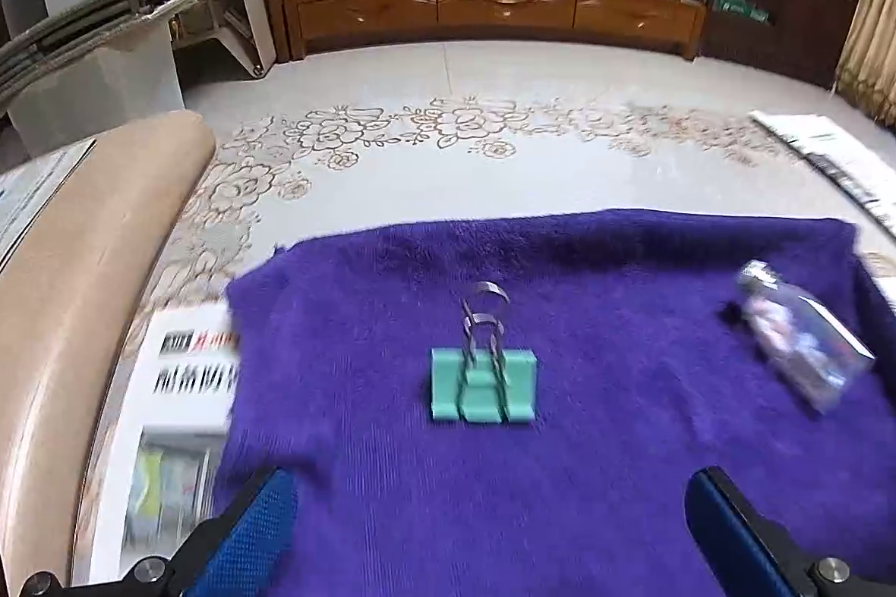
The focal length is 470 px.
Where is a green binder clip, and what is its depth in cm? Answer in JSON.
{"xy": [479, 387], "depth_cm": 18.6}
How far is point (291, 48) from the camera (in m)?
1.51
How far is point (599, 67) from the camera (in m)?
1.54
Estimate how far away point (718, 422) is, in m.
0.19
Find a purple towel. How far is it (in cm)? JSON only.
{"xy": [470, 586], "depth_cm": 15.0}
